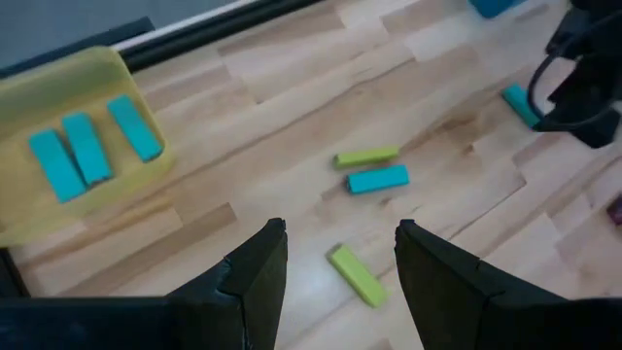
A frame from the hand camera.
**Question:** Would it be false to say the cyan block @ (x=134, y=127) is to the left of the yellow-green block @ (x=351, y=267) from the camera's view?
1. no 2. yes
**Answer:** 1

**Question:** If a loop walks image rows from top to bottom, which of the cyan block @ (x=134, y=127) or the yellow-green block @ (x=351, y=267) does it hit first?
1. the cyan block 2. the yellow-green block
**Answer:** 1

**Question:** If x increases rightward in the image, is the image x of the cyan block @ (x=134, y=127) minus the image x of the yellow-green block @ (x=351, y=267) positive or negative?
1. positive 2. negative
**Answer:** 2

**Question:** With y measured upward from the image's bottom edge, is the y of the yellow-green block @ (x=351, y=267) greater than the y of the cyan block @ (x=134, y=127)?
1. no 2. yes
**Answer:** 1

